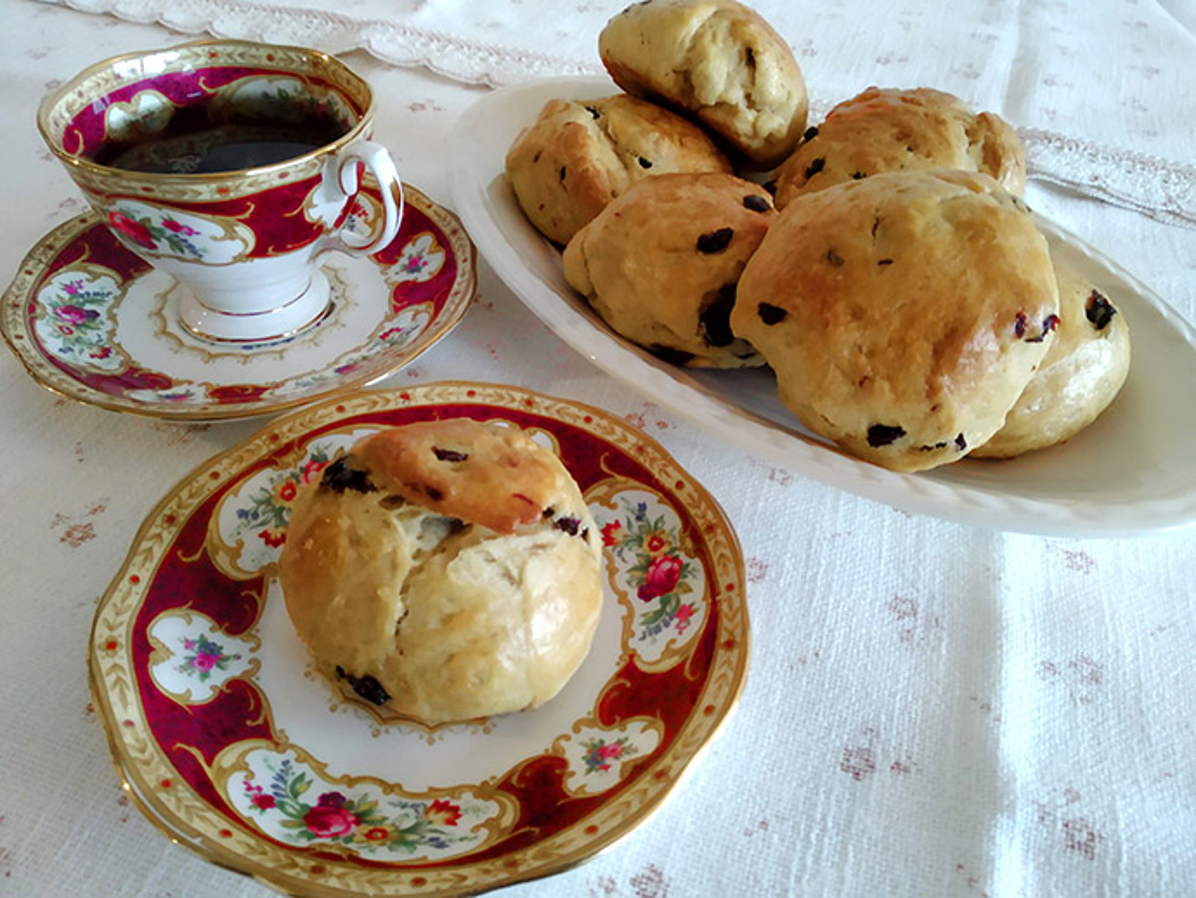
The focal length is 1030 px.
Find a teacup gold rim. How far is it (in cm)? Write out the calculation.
Pixel: (201, 177)
Edges: (39, 125), (375, 108)
Size in the image = √((375 - 39)² + (125 - 108)²) = 336 px
Actual size ≈ 8.9 cm
Depth = focal length × actual size / size in the image = 1030 × 8.9 / 336 = 27.3 cm
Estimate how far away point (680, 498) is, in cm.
23.5
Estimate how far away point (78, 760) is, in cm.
20.8
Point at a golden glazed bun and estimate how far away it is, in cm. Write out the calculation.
Pixel: (902, 312)
Edges: (735, 333), (1054, 288)
Size in the image = √((1054 - 735)² + (333 - 288)²) = 322 px
Actual size ≈ 7.1 cm
Depth = focal length × actual size / size in the image = 1030 × 7.1 / 322 = 22.7 cm
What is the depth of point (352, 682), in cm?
20.5
